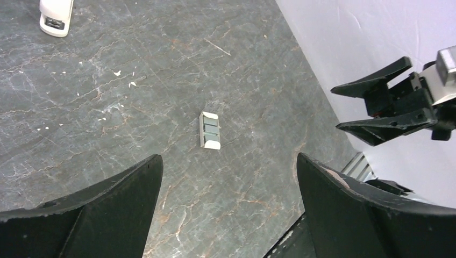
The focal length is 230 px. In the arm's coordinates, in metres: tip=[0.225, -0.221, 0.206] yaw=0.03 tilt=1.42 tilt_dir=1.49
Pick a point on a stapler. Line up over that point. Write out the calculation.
Stapler: at (55, 12)
Where the gripper would land: (137, 206)
Offset right in the picture ≈ -0.148 m
Offset up in the picture ≈ 0.204 m
Picture right, in the arm's axes = (cos(yaw), sin(yaw)) = (cos(0.03), sin(0.03)) = (1.000, 0.030)
Picture up, in the arm's axes = (-sin(yaw), cos(yaw)) = (-0.030, 1.000)
Move = offset right · picture right + offset up · picture up = -0.148 · (1.000, 0.030) + 0.204 · (-0.030, 1.000) = (-0.154, 0.200) m
New position = tip + move = (0.225, -0.221) + (-0.154, 0.200) = (0.071, -0.021) m
Distance to move = √((-0.154)² + 0.200²) = 0.252 m
Lined up already (within 0.02 m)? 0.252 ≥ 0.02, so no
